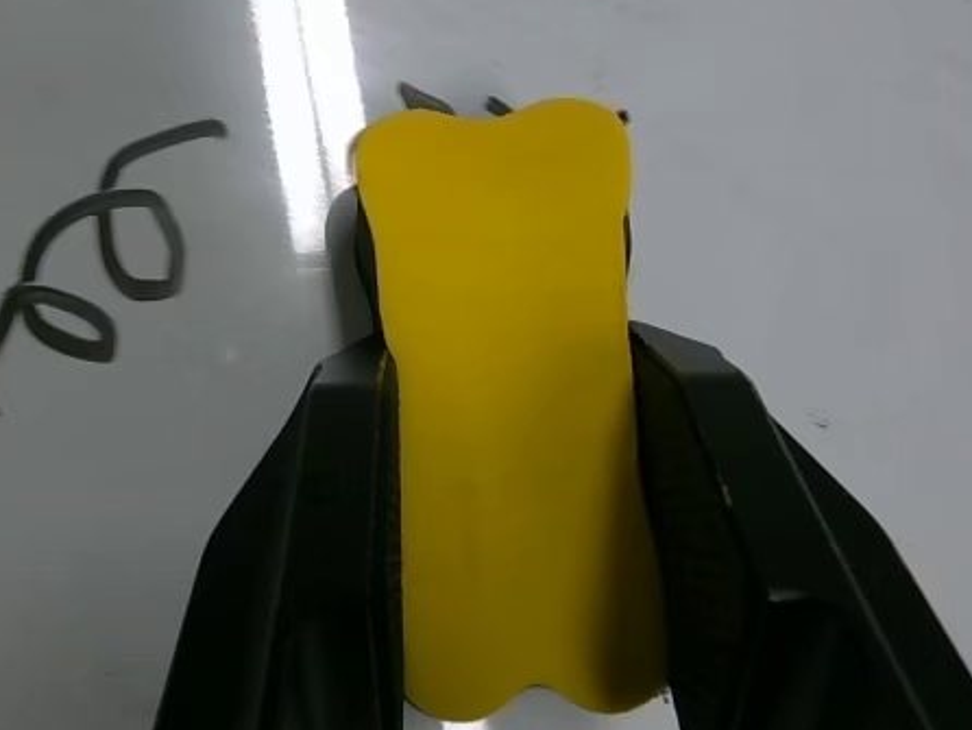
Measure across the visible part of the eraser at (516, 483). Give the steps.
True size ≈ 6.0 cm
Opposite edges: (488, 117), (532, 688)
Size in pixels = sqrt((532 - 488)^2 + (688 - 117)^2) = 573 px
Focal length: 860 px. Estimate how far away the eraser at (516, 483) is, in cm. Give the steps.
Distance from the camera = focal length * true size / size in pixels = 860 * 6.0 / 573 = 9.0 cm
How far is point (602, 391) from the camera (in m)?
0.09
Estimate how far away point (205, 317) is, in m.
0.11
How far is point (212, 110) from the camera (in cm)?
11.2
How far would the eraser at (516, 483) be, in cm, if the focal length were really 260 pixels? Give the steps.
Distance from the camera = focal length * true size / size in pixels = 260 * 6.0 / 573 = 2.7 cm
